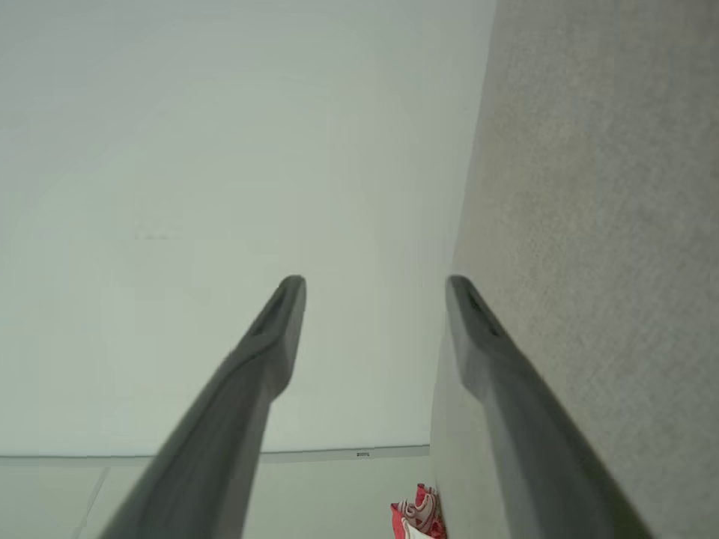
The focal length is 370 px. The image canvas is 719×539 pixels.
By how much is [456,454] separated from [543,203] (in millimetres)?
378

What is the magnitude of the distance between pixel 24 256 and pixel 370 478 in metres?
0.93

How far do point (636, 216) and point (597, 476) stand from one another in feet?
0.46

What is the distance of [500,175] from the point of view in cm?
30.0

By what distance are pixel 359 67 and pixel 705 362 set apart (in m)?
0.52

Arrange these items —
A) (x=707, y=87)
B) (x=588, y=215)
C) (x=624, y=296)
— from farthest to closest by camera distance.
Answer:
(x=588, y=215)
(x=624, y=296)
(x=707, y=87)

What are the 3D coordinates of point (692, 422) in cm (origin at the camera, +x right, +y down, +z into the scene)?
(12.8, 5.9, 13.1)

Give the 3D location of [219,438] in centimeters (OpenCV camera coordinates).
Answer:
(-2.5, 3.1, 6.8)

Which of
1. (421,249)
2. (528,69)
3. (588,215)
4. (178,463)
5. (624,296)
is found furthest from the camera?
(421,249)

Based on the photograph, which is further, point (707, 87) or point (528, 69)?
point (528, 69)

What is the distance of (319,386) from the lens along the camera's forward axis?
943mm

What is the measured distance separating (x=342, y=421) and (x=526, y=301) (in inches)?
35.35

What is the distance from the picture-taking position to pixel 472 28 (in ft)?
1.57

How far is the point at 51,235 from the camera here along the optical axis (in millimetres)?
669

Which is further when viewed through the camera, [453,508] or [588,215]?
[453,508]

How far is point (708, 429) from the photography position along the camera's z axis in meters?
0.12

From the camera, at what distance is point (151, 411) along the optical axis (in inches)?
39.74

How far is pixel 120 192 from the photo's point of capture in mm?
624

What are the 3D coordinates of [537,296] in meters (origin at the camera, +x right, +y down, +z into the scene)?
(0.118, 0.018, 0.238)

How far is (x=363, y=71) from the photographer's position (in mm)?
514

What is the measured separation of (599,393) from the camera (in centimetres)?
18.0

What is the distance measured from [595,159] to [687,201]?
5.6 centimetres

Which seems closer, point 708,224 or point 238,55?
point 708,224
